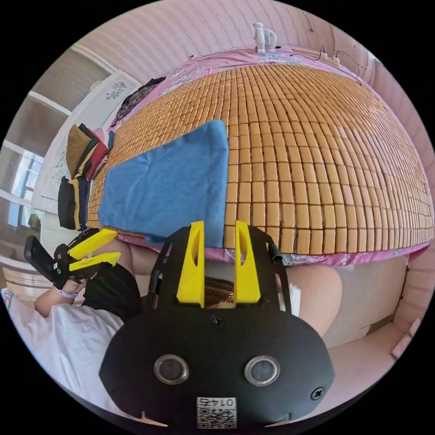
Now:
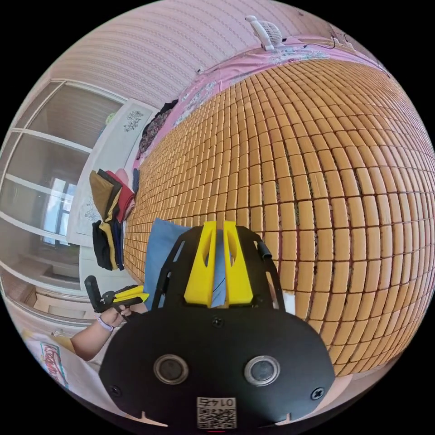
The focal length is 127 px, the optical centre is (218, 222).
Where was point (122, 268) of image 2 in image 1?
[84, 227]
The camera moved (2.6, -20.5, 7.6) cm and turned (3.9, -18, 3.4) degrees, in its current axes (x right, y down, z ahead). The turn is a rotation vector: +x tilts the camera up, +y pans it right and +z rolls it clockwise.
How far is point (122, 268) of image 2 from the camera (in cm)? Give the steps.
In image 1: (84, 227)
Lens distortion: too large to triangulate
Depth ≈ 77.0 cm
